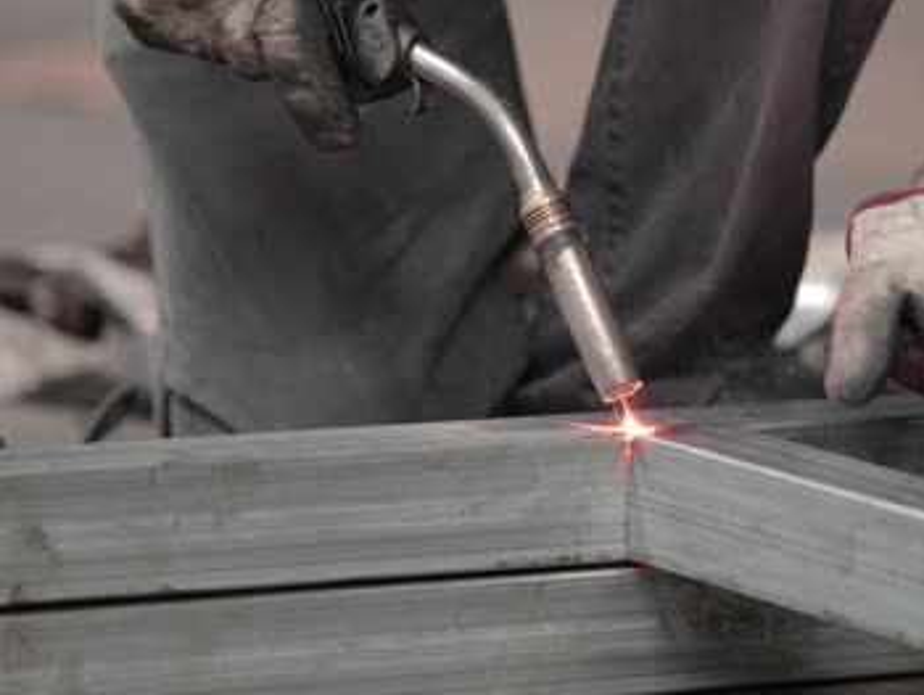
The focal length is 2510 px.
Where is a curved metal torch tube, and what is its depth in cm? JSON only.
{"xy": [547, 231], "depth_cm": 124.7}
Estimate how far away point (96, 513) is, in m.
1.106
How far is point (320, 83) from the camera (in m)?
1.354
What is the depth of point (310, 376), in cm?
166.5
